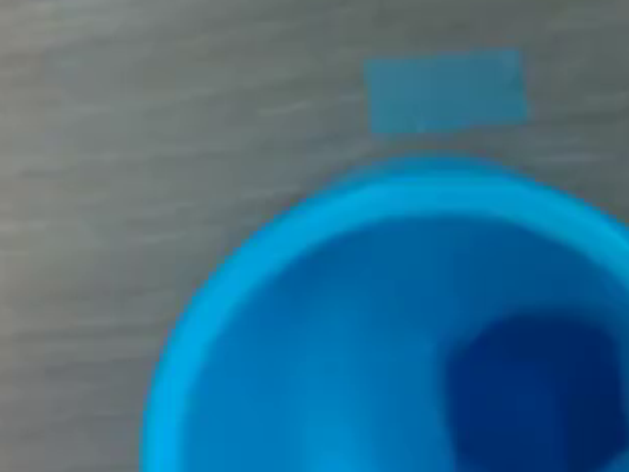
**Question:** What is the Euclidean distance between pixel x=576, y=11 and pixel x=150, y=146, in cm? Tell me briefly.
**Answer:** Around 9.6cm, point to point.

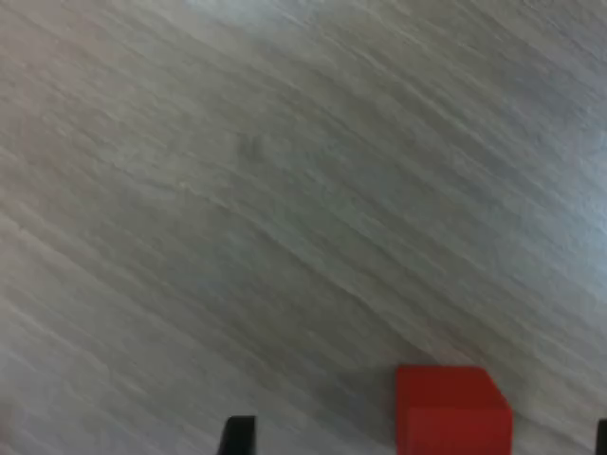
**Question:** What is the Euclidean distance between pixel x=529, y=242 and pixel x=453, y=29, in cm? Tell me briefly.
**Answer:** Around 6.1cm, point to point.

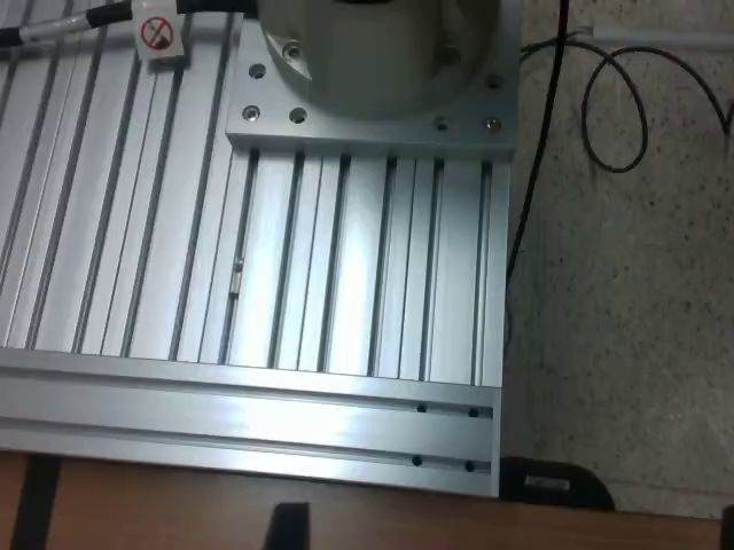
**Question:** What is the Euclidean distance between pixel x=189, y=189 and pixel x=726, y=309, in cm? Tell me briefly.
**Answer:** Around 100.7cm, point to point.

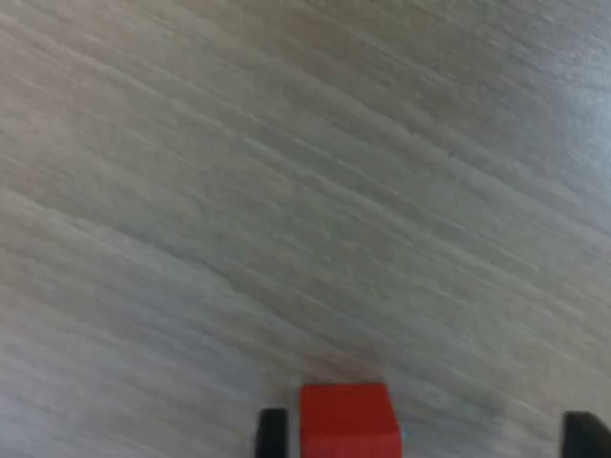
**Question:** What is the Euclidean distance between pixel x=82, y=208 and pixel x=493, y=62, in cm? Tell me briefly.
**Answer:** Around 11.4cm, point to point.

